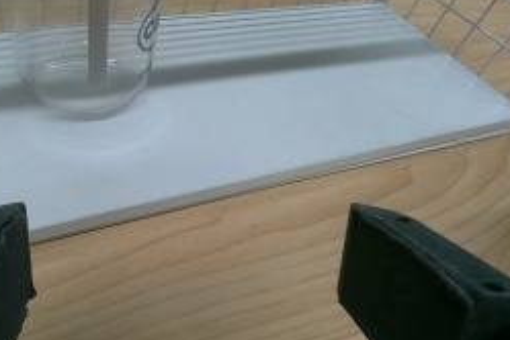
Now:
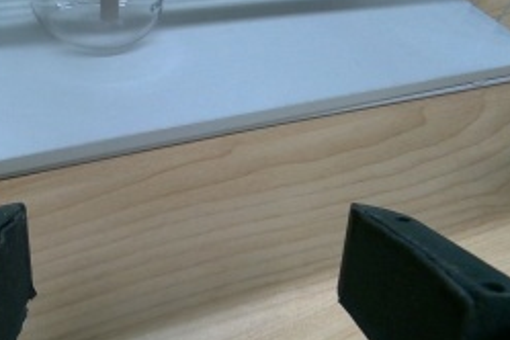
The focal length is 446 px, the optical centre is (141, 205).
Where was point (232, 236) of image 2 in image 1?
[222, 314]
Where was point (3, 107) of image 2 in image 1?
out of view
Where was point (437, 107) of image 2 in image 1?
[422, 165]
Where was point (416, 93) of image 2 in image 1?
[402, 152]
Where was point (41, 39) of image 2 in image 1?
[28, 103]
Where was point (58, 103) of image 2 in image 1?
[44, 174]
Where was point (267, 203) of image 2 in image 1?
[257, 276]
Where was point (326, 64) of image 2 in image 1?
[314, 125]
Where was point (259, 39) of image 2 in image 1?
[247, 99]
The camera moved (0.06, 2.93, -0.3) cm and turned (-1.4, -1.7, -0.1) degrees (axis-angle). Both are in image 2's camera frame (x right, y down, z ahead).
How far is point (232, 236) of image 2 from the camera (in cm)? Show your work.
Same point in image 1: (222, 314)
Lens distortion: small
Without the rotation = (222, 314) rotated by (1.4, 1.7, 0.1) degrees = (235, 303)
Disparity in y = 303 - 236 = 67 px
Pixels from centre = 303 - 205 = 98 px
Depth = (focal length * move down - pixels from centre * move ahead) / disparity = (446 * 2.93 - 98 * (-0.3)) / 67 = (1306.78 - (-29.4)) / 67 = 1336.18 / 67 = 19.9 cm
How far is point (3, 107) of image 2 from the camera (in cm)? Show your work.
Same point in image 1: out of view, so can't triangulate
Depth by eye ~ 20.9 cm
